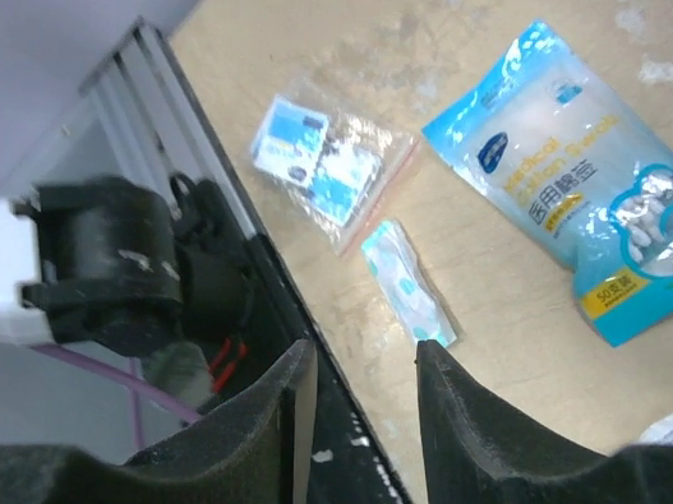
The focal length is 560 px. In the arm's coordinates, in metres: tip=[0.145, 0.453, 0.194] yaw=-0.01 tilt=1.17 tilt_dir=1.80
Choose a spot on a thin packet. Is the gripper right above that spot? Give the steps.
Thin packet: pixel (634, 214)
Spot straight below the gripper: (531, 382)
Offset right in the picture ≈ 0.060 m
Offset up in the picture ≈ 0.078 m
Picture right, in the arm's axes = (cos(yaw), sin(yaw)) = (cos(-0.01), sin(-0.01)) = (1.000, -0.010)
Picture up, in the arm's axes = (-sin(yaw), cos(yaw)) = (0.010, 1.000)
Move = offset right · picture right + offset up · picture up = 0.060 · (1.000, -0.010) + 0.078 · (0.010, 1.000) = (0.061, 0.077) m
Goal = tip + move = (0.145, 0.453) + (0.061, 0.077) = (0.206, 0.530) m
Distance to move = √(0.061² + 0.077²) = 0.098 m
Lined up (within 0.02 m)? 0.098 ≥ 0.02, so no
